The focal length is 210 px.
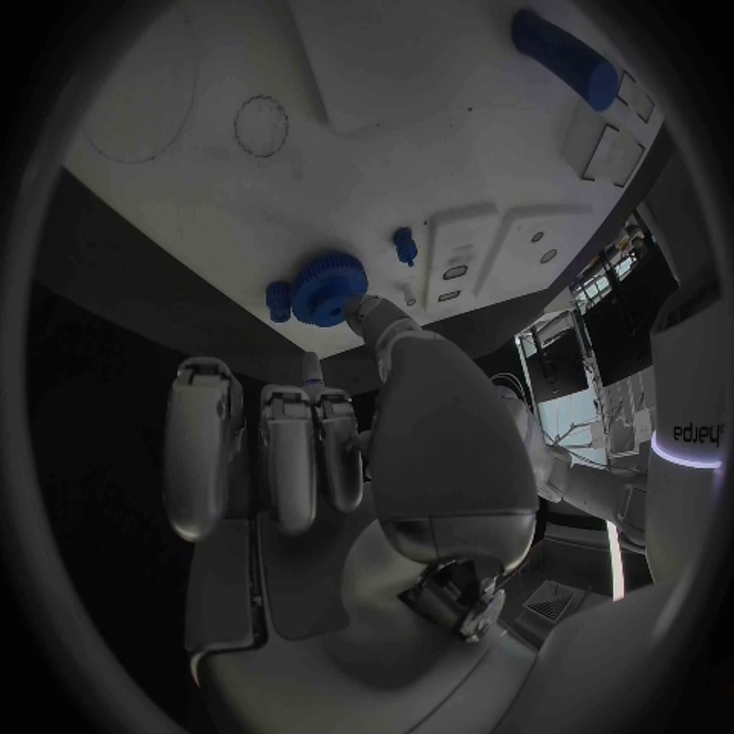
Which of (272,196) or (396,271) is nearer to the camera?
(272,196)

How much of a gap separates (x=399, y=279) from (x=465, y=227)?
6.9cm

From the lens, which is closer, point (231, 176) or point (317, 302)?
point (231, 176)

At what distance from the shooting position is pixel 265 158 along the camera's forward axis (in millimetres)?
68

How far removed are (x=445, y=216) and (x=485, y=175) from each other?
0.116 feet

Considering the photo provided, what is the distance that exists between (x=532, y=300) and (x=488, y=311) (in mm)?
103

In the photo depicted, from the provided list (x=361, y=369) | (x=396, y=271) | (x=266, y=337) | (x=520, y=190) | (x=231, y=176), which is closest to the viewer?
(x=231, y=176)

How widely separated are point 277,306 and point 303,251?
0.130ft

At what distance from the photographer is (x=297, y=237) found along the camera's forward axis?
4.48 inches

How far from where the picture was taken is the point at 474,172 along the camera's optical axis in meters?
0.09

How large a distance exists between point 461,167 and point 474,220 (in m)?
0.04

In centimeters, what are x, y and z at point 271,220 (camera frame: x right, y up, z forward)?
(-5.1, 6.6, 9.8)

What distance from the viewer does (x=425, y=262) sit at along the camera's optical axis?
0.16 metres

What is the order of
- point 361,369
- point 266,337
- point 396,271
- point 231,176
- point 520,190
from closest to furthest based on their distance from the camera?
point 231,176
point 520,190
point 396,271
point 266,337
point 361,369

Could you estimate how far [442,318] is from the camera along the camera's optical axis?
278 millimetres

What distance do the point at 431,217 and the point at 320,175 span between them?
0.08m

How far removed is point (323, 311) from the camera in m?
0.15

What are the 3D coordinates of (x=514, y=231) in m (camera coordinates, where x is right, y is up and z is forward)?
(0.124, 0.089, 0.127)

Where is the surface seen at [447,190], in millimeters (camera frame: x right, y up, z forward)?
(52, 87, 103)

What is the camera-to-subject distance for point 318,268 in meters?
0.13

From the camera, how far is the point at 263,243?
11.0 centimetres

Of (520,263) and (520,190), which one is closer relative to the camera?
(520,190)

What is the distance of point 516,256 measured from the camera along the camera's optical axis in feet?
0.51
